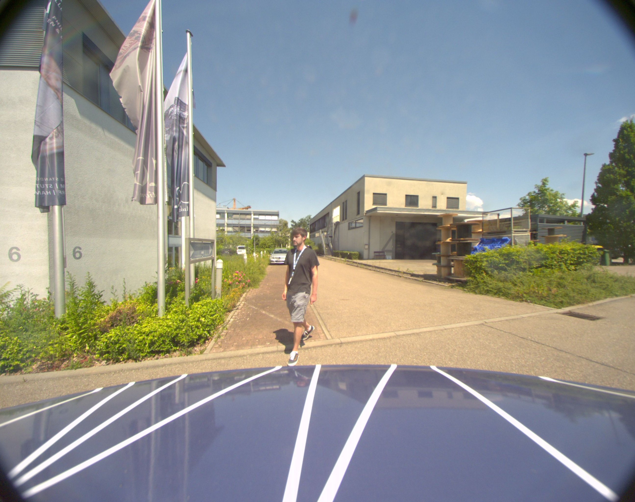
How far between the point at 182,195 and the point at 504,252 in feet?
31.8

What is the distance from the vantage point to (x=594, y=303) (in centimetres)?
579

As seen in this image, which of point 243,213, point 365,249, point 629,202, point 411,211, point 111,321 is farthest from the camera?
point 243,213

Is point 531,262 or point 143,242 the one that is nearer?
point 531,262

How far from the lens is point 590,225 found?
15.7 metres

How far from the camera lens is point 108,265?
7.99 meters

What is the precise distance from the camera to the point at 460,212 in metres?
22.6

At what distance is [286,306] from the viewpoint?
312 centimetres

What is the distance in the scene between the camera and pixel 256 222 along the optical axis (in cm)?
5393

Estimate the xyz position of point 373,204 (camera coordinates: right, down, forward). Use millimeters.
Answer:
(5927, -5277, 24148)

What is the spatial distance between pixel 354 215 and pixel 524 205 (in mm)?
17478

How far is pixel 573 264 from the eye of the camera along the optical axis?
7910 millimetres

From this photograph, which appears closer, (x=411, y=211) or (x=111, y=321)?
(x=111, y=321)

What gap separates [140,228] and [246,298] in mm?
6487

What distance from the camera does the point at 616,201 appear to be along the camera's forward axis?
14.2m

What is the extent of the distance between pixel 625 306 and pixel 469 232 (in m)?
4.14

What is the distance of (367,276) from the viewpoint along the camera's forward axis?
12.6m

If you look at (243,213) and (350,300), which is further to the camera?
(243,213)

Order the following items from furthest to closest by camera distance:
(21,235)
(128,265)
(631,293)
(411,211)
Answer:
(411,211) → (128,265) → (631,293) → (21,235)

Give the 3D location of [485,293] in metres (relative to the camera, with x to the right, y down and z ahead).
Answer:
(5.08, 1.22, 6.78)

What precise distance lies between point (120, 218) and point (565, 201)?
107ft

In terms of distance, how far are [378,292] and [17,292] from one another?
10.4 metres

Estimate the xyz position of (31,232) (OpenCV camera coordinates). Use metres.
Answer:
(-7.57, -0.56, 5.89)
